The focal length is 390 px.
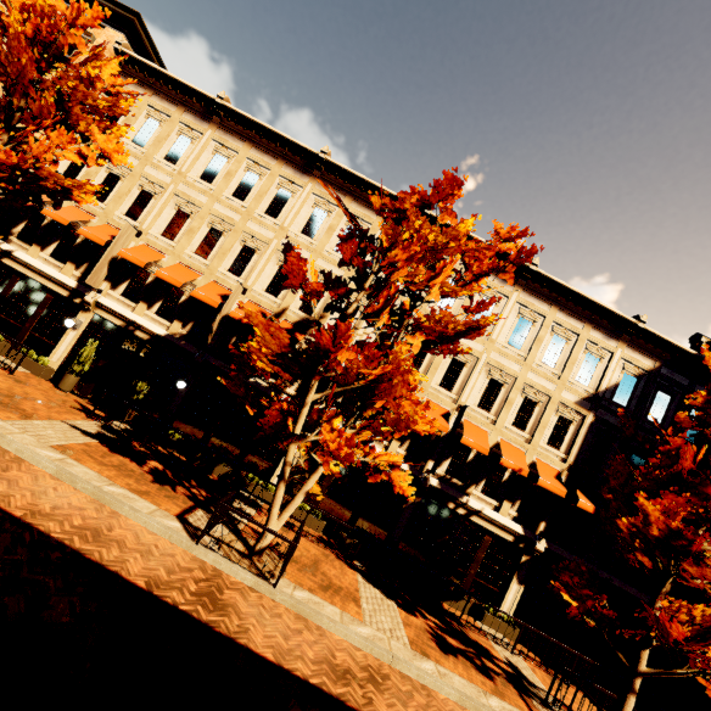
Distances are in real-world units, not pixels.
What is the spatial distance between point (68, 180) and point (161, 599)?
36.6 ft

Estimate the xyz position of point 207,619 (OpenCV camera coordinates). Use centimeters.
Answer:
(-251, 449, 651)

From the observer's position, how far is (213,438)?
15.3 meters

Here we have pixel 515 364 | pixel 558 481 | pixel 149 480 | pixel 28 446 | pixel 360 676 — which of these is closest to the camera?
pixel 360 676

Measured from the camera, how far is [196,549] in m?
8.34

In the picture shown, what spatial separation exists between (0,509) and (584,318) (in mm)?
19257

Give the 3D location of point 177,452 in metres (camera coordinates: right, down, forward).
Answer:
(-6.69, 3.65, 14.54)

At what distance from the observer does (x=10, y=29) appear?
9.35 meters

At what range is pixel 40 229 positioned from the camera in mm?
16308

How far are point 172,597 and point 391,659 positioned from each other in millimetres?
4835

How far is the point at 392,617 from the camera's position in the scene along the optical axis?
10.2 metres

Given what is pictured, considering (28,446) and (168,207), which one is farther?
(168,207)

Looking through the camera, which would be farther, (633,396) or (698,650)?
(633,396)

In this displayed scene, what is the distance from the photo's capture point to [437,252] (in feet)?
34.1

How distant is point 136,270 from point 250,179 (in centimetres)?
618

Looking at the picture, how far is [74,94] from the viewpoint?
10.5 metres

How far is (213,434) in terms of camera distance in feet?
50.2

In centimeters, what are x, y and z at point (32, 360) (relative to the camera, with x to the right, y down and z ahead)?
(-1216, 22, 1468)

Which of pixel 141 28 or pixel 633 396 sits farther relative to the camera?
pixel 141 28

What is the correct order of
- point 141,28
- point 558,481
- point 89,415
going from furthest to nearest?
point 141,28 > point 558,481 > point 89,415

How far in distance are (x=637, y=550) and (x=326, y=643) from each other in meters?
8.07

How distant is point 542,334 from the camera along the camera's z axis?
54.1 ft

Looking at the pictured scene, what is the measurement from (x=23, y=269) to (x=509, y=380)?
797 inches
